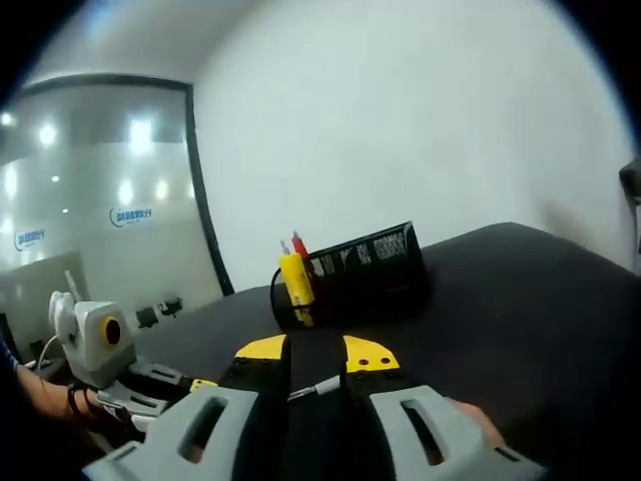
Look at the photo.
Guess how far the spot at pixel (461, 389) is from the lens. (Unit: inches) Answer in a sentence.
The spot at pixel (461, 389) lies at roughly 3.3 inches from the camera.
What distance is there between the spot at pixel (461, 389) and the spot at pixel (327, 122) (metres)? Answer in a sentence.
The vector from the spot at pixel (461, 389) to the spot at pixel (327, 122) has a length of 0.753 metres.
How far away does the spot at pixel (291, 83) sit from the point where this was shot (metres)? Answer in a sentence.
Along the camera's viewing axis, the spot at pixel (291, 83) is 0.682 metres out.
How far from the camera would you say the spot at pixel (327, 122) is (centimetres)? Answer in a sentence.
The distance between the lens and the spot at pixel (327, 122) is 64.9 centimetres.
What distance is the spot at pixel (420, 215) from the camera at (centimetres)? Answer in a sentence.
The depth of the spot at pixel (420, 215) is 56.1 centimetres.
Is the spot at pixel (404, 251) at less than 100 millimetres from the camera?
no
